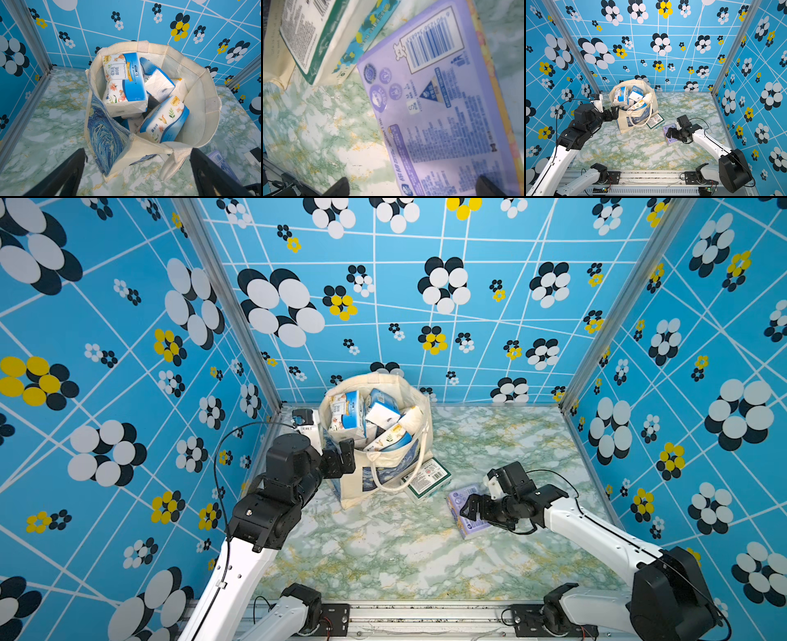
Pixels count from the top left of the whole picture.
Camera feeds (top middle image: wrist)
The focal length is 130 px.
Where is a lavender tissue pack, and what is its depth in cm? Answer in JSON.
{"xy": [443, 116], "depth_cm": 8.9}
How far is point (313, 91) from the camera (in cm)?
26.4
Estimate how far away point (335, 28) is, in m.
0.13
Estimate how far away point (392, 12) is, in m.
0.15
